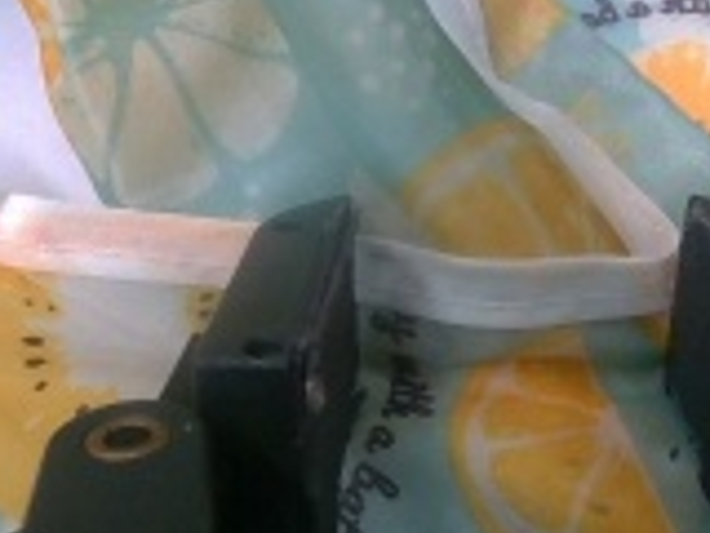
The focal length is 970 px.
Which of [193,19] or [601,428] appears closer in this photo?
[601,428]

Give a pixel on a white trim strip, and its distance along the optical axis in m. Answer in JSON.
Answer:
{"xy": [503, 282], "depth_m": 0.103}

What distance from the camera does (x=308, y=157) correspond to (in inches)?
4.65

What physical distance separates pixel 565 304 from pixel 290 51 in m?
0.05

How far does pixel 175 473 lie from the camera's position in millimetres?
68

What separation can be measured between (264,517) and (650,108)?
0.243 ft

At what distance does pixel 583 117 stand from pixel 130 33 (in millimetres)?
66

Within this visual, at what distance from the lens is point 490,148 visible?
4.49 inches

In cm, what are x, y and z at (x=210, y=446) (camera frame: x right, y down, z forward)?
(-1.0, 1.3, 7.2)

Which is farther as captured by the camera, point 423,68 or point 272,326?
point 423,68

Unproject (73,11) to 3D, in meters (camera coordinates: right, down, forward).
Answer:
(-0.040, -0.037, 0.140)

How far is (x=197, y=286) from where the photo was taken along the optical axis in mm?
105

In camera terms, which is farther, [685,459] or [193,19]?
[193,19]

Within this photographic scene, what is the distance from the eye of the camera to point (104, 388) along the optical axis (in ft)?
0.35

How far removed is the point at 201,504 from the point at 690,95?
88 mm

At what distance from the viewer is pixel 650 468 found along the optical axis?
96 millimetres

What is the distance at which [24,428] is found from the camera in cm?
10.3

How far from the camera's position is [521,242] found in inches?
4.43
